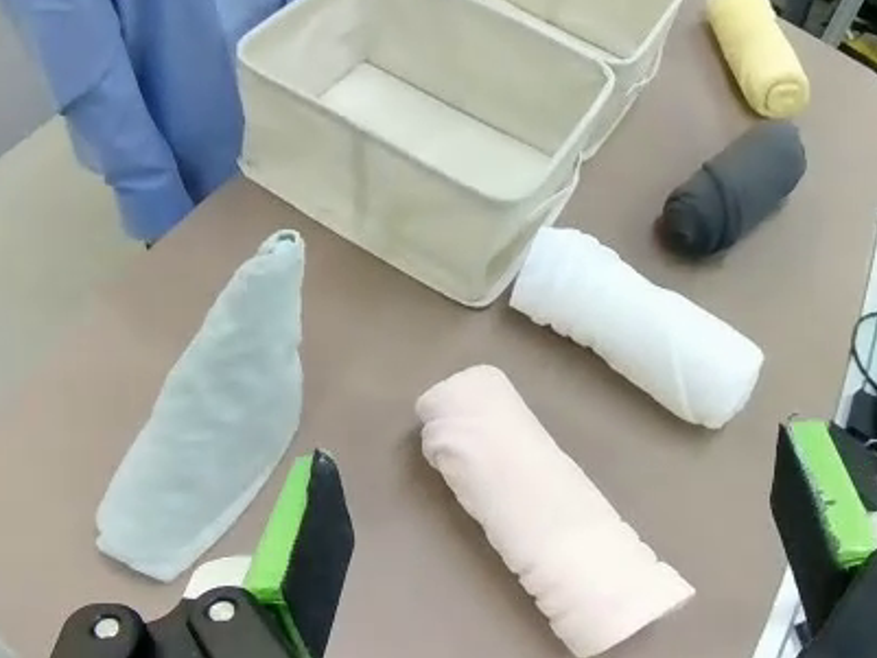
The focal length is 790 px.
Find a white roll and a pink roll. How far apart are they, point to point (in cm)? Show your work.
White roll: at (665, 342), depth ≈ 60.8 cm
Pink roll: at (598, 582), depth ≈ 47.6 cm
Offset across the image ≈ 15.7 cm
Depth offset = 60.8 - 47.6 = 13.2 cm
Straight-line distance = √(offset across the image² + depth offset²) = √(15.7² + 13.2²) = 20.5 cm
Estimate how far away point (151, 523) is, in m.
0.468
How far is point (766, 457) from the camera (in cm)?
63.8
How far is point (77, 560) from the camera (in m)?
0.476
